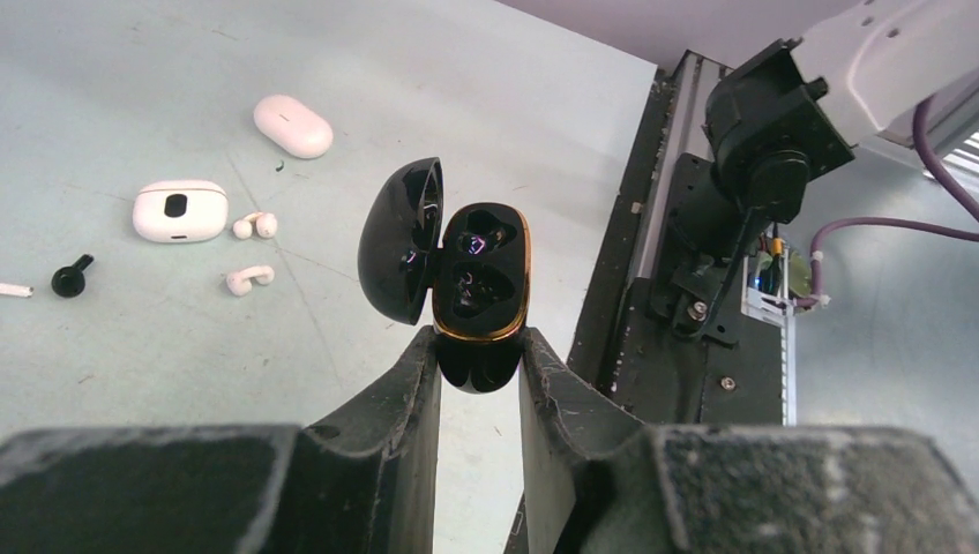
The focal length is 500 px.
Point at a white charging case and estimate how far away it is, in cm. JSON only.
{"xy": [181, 207], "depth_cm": 31.3}
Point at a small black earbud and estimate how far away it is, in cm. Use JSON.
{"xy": [69, 277], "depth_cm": 28.6}
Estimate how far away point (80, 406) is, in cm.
25.8
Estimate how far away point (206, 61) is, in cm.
43.0
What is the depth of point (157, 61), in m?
0.42
